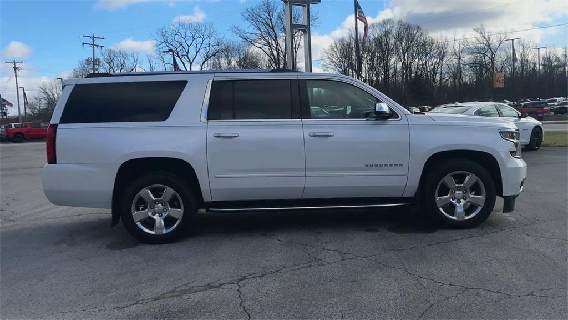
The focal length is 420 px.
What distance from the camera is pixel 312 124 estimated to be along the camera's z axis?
498cm

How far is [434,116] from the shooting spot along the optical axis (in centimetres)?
527

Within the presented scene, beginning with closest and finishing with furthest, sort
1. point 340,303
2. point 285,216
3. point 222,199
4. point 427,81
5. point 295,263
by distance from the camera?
point 340,303 → point 295,263 → point 222,199 → point 285,216 → point 427,81

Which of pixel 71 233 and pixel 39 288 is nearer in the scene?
pixel 39 288

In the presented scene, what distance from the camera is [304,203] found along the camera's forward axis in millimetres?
5098

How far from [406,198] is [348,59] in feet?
191

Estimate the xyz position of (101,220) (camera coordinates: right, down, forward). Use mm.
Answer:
(-2811, 926, 6414)

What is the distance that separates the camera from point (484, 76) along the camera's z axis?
73438mm

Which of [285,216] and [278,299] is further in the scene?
[285,216]

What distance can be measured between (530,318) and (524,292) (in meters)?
0.45

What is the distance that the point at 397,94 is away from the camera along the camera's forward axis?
68.6 meters

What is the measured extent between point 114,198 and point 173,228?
802mm

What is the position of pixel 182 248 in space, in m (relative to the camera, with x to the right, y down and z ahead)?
(-1.19, 1.03, 4.88)

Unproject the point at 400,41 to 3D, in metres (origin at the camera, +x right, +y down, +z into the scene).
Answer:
(19.74, -19.93, 70.50)

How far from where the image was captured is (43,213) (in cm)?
705

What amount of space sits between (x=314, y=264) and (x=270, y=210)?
1.03 metres

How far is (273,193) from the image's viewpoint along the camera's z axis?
5.04 metres

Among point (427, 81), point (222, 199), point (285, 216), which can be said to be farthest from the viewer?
point (427, 81)

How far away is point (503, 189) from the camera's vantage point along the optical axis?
5195 mm

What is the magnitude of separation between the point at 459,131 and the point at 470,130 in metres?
0.14

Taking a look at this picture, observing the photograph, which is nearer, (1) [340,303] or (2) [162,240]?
(1) [340,303]

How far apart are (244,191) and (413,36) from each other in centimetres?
7316

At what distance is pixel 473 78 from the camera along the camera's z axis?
7575 centimetres
